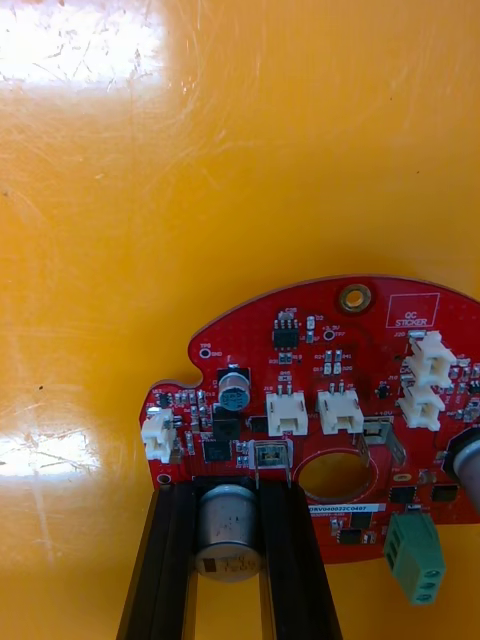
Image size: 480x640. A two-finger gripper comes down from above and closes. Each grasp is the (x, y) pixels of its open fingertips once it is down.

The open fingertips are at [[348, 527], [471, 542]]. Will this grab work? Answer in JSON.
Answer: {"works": true}

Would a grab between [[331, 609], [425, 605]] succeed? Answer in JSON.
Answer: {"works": false, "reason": "misses"}

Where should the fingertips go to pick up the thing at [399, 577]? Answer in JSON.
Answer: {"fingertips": [[350, 537], [459, 552]]}

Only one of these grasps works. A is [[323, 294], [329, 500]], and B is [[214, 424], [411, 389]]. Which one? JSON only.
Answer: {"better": "A", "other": "blocked"}

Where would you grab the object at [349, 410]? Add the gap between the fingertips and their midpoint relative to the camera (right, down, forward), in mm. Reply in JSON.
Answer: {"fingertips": [[305, 482], [338, 325]], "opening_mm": 42, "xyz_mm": [19, 22, 85]}

